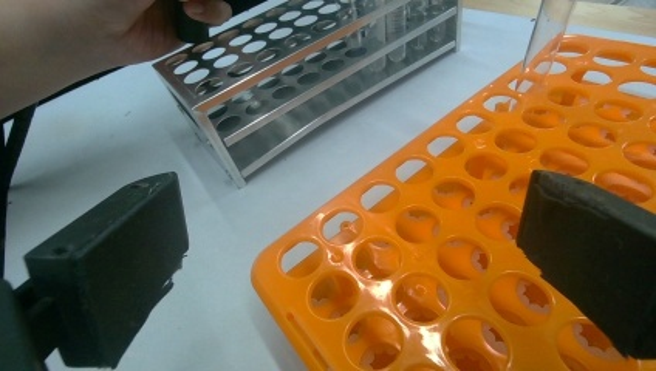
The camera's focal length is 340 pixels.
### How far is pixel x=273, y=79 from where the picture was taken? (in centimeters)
26.3 centimeters

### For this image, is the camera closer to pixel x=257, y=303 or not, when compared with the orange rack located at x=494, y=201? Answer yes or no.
no

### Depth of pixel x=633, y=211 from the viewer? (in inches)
2.4 inches

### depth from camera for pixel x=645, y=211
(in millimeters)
62 millimeters

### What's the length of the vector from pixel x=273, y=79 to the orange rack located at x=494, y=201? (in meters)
0.190 meters

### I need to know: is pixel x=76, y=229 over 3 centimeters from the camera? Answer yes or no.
yes

